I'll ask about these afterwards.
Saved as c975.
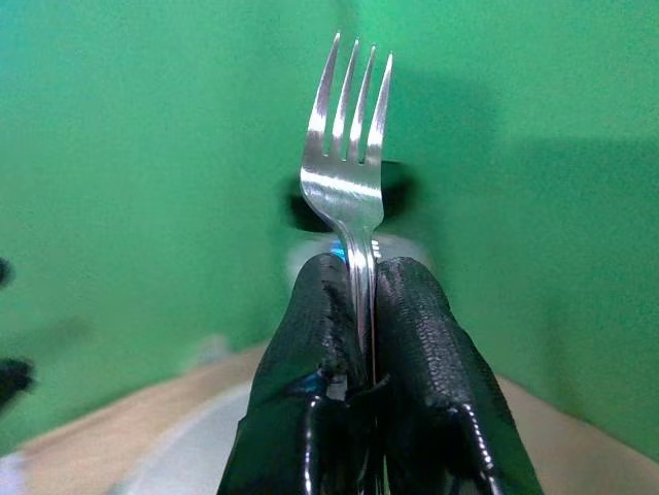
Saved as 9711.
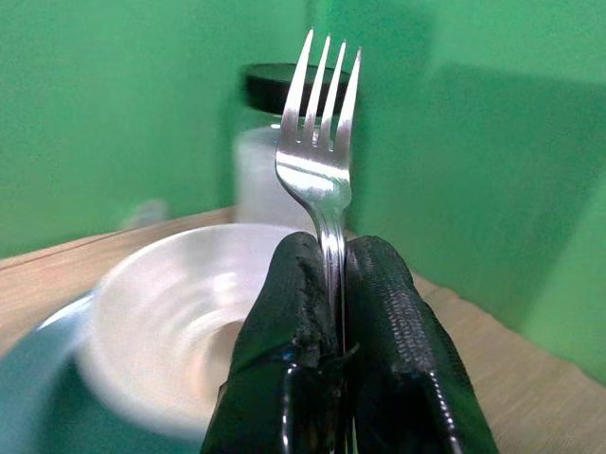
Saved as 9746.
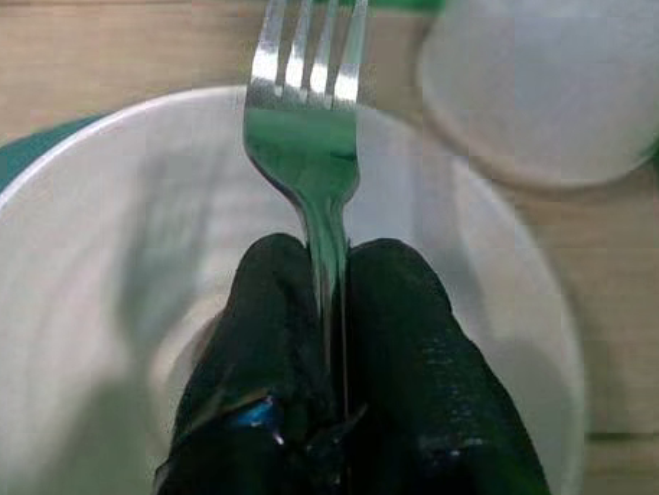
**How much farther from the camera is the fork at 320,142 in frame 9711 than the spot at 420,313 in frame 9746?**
0.048m

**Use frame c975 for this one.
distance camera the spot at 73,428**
~0.315m

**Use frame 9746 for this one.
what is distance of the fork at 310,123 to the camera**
~0.118m

